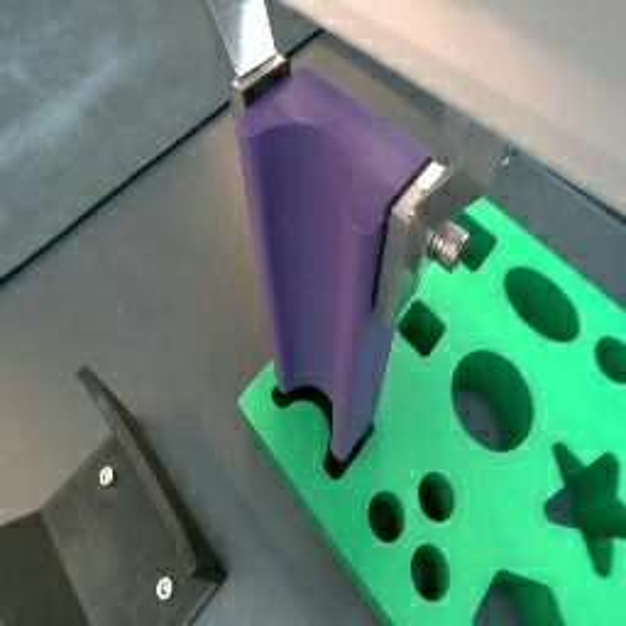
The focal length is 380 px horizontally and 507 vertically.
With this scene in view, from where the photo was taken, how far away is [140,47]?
0.399m

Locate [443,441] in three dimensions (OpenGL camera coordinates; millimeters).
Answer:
(87, -61, -241)

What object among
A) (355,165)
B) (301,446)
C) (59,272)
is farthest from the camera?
(59,272)

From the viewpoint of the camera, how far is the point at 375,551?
0.716ft

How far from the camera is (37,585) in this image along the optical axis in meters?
0.246

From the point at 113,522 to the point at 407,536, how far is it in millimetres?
202

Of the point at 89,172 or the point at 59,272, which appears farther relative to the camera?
the point at 89,172

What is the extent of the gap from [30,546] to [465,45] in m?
0.326

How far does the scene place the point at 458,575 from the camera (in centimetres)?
21.2

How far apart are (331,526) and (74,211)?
1.127 ft

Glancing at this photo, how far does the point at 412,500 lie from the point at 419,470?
14 millimetres

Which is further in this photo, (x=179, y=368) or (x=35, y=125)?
(x=35, y=125)

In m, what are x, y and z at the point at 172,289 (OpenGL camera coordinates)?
(-0.124, 0.016, -0.352)

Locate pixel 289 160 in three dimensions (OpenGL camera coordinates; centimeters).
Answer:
(-0.6, 3.9, -13.1)

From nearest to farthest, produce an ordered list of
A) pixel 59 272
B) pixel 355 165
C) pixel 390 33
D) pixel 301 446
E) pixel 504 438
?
pixel 390 33 → pixel 355 165 → pixel 301 446 → pixel 504 438 → pixel 59 272

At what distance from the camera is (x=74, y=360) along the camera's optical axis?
0.327 meters

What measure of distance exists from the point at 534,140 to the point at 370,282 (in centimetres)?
5.6

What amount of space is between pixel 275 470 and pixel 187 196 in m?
0.232

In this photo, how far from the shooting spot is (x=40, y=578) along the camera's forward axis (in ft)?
0.815

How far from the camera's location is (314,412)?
0.251 metres

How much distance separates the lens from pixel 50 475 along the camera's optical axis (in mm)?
290

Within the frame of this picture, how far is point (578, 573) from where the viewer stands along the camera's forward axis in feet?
0.692

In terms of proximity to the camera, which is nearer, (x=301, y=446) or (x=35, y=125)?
(x=301, y=446)
